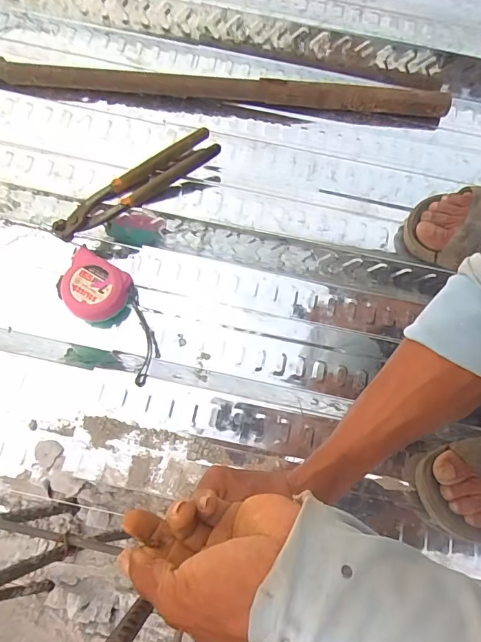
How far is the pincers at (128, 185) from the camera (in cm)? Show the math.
Edge pixels: (61, 240), (220, 146)
True span ≈ 23.0 cm
Span in pixels = √((220 - 61)² + (240 - 146)²) = 185 px
Focal length ≈ 420 px
Depth = focal length · true span / span in pixels = 420 · 23.0 / 185 = 52.2 cm
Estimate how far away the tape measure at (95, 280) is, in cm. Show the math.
Edge pixels: (65, 272), (123, 309)
True span ≈ 8.7 cm
Span in pixels = √((123 - 65)² + (309 - 272)²) = 69 px
Depth = focal length · true span / span in pixels = 420 · 8.7 / 69 = 53.0 cm
